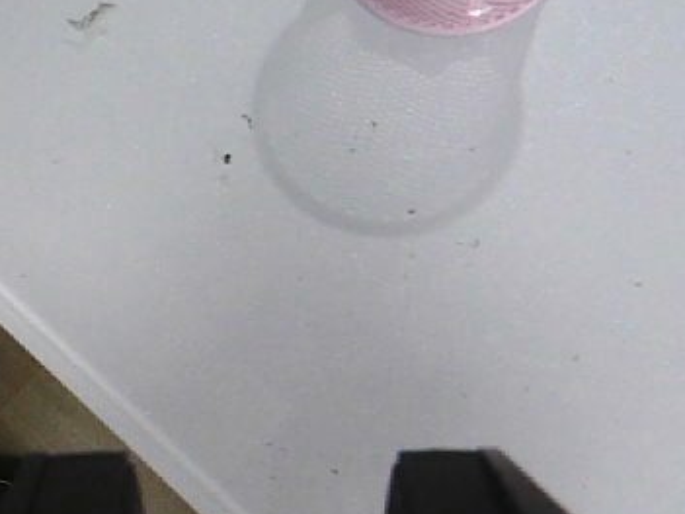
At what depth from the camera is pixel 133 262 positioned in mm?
315

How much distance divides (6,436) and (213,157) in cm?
79.8

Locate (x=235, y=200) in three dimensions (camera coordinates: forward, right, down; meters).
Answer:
(0.323, -0.036, -0.019)

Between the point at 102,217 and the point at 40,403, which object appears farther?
the point at 40,403

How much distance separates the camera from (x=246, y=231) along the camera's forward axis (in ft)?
1.05

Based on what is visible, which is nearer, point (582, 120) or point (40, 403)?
point (582, 120)

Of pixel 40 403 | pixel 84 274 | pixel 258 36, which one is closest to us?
pixel 84 274

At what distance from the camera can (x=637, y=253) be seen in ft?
1.04

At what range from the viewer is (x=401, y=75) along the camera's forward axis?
0.34m

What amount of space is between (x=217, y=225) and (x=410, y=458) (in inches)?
8.64

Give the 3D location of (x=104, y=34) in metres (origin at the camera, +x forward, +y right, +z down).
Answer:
(0.343, -0.087, -0.081)

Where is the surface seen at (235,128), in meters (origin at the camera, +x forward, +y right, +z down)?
(0.332, -0.037, -0.045)

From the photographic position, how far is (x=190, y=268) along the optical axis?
31.5 centimetres

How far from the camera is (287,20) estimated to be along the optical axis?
345mm

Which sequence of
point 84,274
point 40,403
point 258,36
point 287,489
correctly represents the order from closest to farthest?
point 287,489, point 84,274, point 258,36, point 40,403

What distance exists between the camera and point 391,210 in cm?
32.2

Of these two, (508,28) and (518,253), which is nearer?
(518,253)

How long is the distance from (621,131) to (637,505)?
12.1cm

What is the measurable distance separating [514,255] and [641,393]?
0.187 ft

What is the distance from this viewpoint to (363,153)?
0.33 metres

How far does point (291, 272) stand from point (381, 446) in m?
0.06

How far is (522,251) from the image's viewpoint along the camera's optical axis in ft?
1.04

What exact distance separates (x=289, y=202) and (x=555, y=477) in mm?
121
